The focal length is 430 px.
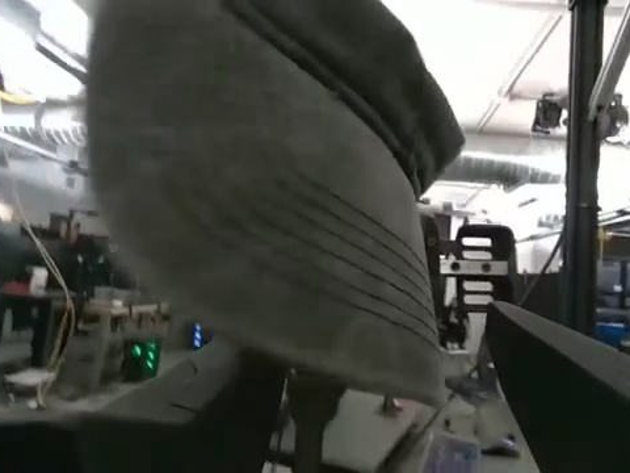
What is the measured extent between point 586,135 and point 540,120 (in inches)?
125.13

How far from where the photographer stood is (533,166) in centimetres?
355.1

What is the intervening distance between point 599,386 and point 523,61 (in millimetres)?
3238

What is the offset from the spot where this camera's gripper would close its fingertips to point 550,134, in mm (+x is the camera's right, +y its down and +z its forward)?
(1986, -885, 3368)

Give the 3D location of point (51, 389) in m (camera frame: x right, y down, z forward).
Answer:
(-2.507, 1.464, 4.184)

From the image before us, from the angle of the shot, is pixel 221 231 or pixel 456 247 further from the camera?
pixel 456 247

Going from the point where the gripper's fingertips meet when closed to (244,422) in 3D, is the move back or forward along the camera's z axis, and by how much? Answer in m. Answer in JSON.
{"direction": "back", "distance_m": 0.032}

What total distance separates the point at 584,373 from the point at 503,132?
160.29 inches

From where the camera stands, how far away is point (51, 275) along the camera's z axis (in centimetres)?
432.0

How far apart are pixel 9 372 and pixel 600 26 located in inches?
199.99

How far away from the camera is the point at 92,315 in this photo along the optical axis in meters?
4.523

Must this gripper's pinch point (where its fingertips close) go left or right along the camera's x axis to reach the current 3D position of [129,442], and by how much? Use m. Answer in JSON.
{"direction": "left", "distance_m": 0.037}

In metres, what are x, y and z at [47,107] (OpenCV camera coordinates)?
(-2.521, -1.223, 4.177)

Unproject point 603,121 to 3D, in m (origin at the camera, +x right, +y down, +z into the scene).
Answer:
(0.399, -0.159, 0.560)

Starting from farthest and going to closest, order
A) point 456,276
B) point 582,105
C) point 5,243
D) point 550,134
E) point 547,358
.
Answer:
point 5,243, point 550,134, point 582,105, point 456,276, point 547,358

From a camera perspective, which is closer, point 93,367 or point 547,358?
point 547,358

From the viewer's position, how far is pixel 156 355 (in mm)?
5027

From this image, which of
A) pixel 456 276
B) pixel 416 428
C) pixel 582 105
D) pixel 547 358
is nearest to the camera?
pixel 547 358

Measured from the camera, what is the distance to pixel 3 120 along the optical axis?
13.128 ft

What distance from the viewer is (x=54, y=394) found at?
4.150 meters

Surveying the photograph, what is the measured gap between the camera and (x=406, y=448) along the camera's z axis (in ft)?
3.859

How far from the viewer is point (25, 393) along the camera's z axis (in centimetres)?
399.3

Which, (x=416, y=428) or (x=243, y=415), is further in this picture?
(x=416, y=428)

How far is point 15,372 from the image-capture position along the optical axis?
4162mm

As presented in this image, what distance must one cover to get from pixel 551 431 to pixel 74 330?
199.13 inches

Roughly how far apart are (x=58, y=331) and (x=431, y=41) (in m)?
4.273

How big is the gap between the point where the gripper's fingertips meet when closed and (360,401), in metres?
1.394
